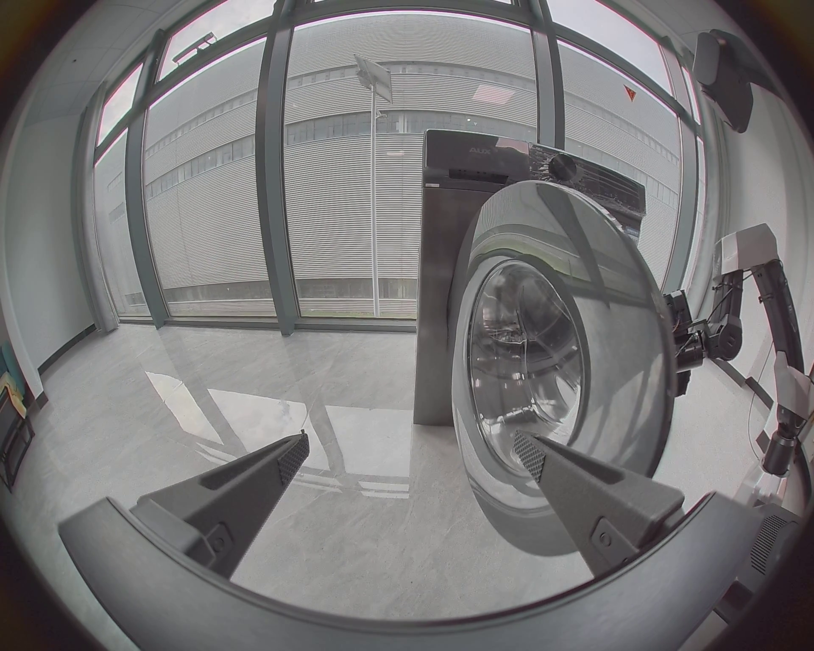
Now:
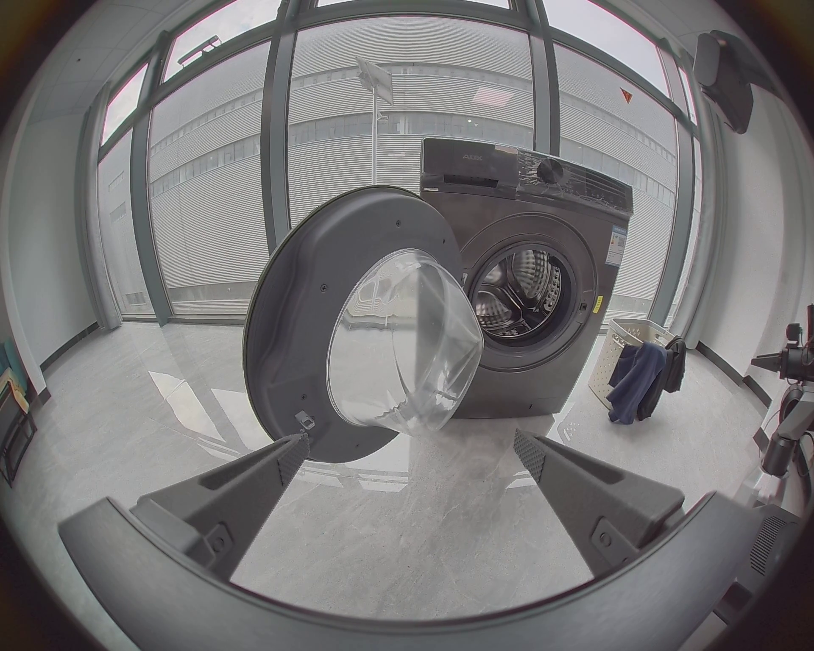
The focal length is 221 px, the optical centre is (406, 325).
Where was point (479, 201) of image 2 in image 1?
[486, 198]
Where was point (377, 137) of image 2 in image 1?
[376, 135]
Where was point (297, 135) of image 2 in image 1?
[296, 134]
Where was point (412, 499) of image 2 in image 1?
[414, 512]
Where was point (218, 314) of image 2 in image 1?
[215, 316]
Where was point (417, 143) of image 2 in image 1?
[417, 142]
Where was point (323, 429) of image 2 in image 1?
moved
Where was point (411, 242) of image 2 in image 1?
moved
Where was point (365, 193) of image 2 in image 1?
moved
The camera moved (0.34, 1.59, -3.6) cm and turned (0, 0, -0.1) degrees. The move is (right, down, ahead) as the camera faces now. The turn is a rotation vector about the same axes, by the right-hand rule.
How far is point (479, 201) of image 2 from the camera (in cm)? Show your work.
Match in image 1: (486, 198)
Lens distortion: too large to triangulate
Estimated depth ≈ 43.2 cm
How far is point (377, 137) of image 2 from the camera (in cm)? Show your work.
Match in image 1: (376, 135)
Lens distortion: too large to triangulate
Estimated depth ≈ 93.6 cm
